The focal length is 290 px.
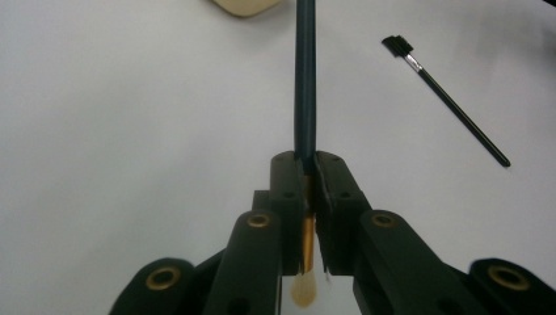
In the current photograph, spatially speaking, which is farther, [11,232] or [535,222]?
[535,222]

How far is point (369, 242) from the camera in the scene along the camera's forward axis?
6.3 cm

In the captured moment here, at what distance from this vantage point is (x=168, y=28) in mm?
229

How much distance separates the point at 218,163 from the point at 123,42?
123mm

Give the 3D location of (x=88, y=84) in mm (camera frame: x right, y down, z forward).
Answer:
(-126, -48, 187)

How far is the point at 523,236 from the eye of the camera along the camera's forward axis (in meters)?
0.205

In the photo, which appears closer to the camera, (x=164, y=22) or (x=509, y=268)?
(x=509, y=268)

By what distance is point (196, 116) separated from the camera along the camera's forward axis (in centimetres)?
19.3

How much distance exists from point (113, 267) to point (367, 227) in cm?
13.1

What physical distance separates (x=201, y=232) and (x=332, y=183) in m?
0.100

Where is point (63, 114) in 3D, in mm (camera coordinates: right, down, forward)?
(-131, -26, 172)

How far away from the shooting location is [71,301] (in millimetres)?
129

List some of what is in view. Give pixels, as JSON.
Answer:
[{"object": "brush", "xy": [304, 79]}]

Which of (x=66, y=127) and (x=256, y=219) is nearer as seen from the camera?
(x=256, y=219)

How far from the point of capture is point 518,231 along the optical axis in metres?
0.206

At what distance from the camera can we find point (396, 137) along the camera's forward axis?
0.226 m

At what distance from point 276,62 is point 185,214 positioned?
14.5cm

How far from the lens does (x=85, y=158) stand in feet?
0.533
